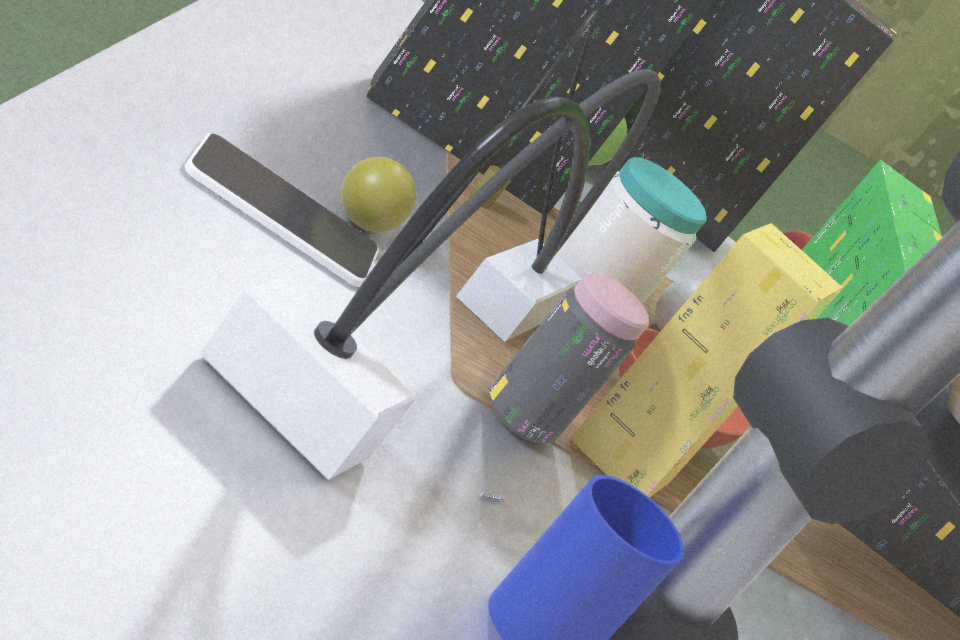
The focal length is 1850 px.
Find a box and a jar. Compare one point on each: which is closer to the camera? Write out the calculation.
Box: pixel (753, 96), depth ~ 180.9 cm
Jar: pixel (568, 358), depth ~ 125.7 cm
Compare the depths: 125.7 < 180.9
Closer to the camera: jar
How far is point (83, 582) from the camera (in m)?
0.90
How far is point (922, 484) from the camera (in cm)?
149.1
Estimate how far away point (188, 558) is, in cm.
96.4
